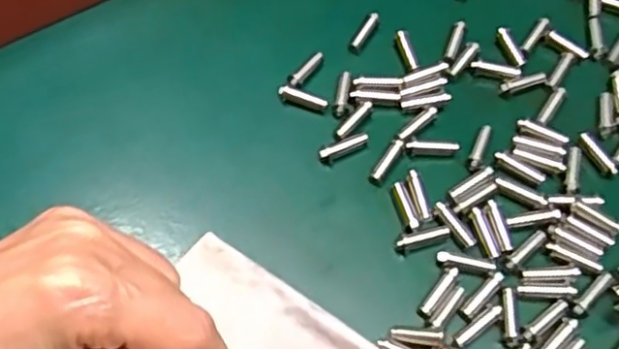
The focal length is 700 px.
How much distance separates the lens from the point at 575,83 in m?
0.30

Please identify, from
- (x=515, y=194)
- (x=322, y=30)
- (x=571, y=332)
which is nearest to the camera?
(x=571, y=332)

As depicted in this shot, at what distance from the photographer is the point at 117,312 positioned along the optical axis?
7.39 inches

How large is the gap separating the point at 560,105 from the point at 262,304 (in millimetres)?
150

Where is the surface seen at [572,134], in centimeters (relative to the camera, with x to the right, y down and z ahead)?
(10.8, -1.7, 28.9)

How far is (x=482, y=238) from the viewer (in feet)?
0.87

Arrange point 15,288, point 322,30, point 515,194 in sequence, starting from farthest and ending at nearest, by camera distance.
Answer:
point 322,30
point 515,194
point 15,288

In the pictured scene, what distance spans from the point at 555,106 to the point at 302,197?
11.4 cm

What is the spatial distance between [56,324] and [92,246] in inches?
0.97

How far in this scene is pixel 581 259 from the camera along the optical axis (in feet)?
0.85

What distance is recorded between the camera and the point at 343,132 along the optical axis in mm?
288

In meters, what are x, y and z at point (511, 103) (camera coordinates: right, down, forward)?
(0.086, -0.030, 0.297)

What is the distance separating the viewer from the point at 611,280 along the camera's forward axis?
258 mm

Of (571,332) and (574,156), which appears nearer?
(571,332)

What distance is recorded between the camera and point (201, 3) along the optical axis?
0.33 metres

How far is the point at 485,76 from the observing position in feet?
1.00

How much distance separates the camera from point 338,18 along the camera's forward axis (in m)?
0.32

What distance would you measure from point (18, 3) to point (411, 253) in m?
0.20

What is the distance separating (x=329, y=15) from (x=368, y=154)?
0.237ft

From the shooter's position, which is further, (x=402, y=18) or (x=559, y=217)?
(x=402, y=18)

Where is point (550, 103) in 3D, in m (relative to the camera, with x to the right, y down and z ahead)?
(0.102, -0.030, 0.296)
